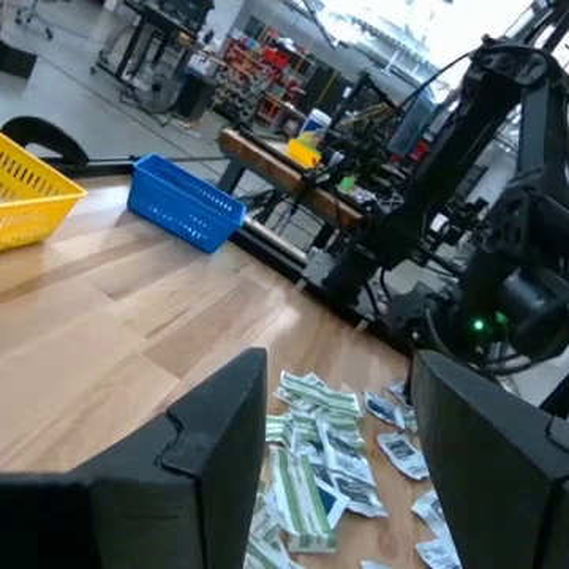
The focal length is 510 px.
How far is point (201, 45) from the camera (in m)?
4.165
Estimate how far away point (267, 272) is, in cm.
73.9
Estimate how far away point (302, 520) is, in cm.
33.9
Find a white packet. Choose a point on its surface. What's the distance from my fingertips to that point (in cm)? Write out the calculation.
Where the fingertips would meet: pixel (341, 379), depth ≈ 11.0 cm
White packet: pixel (405, 455), depth ≈ 49.6 cm
Ahead = object depth - fingertip depth = 49.6 - 11.0 = 38.6 cm
Right of the fingertips ≈ 9.8 cm
Down from the fingertips ≈ 14.3 cm
Total distance = sqrt(ahead^2 + right^2 + down^2) = sqrt(38.6^2 + 9.8^2 + 14.3^2) = 42.3 cm
